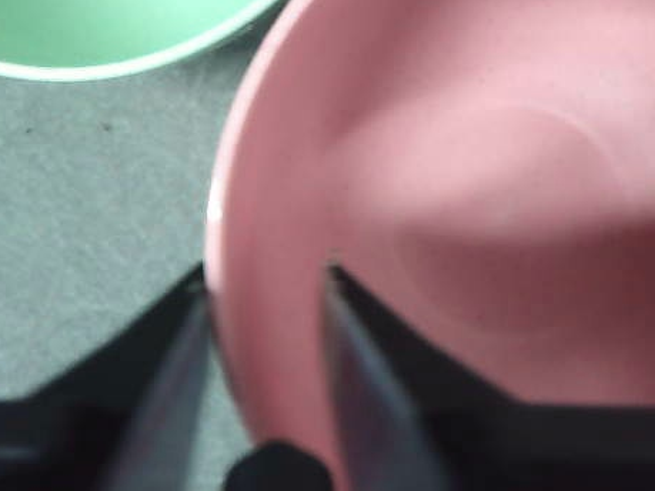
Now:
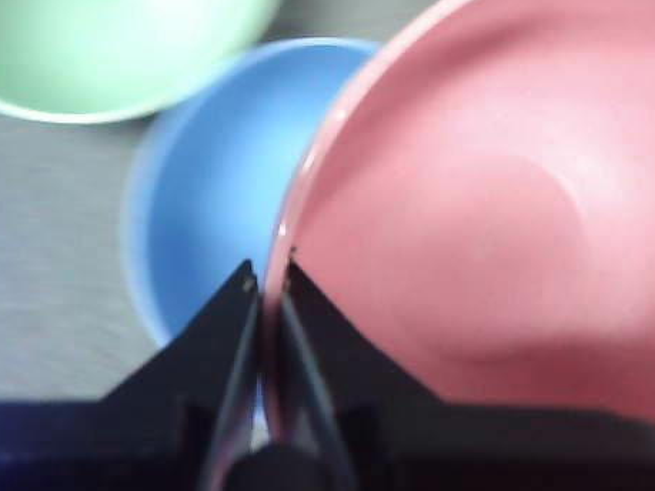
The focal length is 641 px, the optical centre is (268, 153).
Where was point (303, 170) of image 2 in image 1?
moved
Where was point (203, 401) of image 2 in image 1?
on the gripper
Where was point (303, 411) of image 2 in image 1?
on the gripper
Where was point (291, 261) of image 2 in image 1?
on the gripper
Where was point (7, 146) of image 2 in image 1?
[63, 97]
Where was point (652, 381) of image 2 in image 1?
out of view
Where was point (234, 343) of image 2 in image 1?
on the gripper
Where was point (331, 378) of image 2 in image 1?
on the gripper
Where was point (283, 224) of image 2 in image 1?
moved
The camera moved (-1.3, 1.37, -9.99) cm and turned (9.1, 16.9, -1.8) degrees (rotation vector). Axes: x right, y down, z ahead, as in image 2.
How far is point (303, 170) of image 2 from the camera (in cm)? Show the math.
Same point in image 1: it moved, so can't triangulate
Estimated depth ≈ 11.1 cm
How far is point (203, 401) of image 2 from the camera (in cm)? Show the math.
Same point in image 1: it moves with the camera, so can't triangulate
Estimated depth ≈ 7.9 cm
